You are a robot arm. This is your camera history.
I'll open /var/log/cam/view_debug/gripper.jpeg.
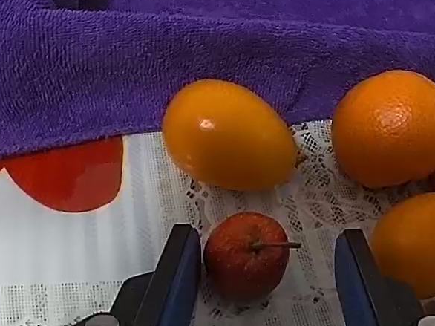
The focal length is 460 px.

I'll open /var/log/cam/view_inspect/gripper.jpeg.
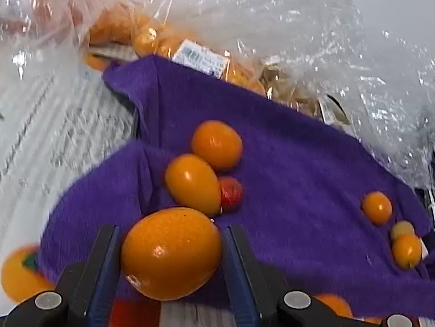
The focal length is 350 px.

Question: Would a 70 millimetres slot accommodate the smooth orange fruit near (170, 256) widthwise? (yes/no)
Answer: Yes.

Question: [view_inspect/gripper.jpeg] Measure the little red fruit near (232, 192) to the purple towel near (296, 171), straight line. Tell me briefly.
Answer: 124 millimetres or so.

